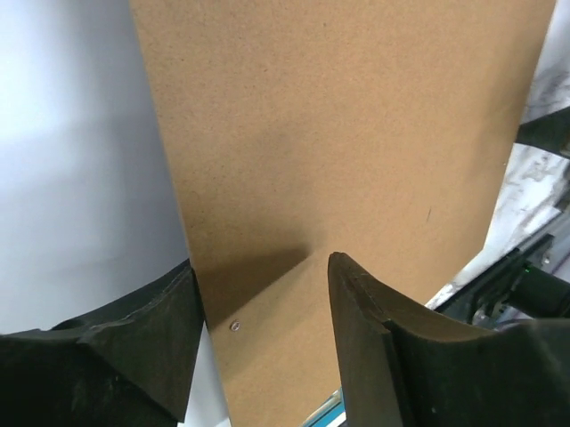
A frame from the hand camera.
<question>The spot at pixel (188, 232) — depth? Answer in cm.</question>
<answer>~11.6 cm</answer>
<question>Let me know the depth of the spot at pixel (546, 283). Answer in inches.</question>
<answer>~17.1 in</answer>
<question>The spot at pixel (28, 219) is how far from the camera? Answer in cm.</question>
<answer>~11.5 cm</answer>
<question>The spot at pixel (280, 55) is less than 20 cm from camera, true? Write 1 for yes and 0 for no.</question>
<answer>1</answer>
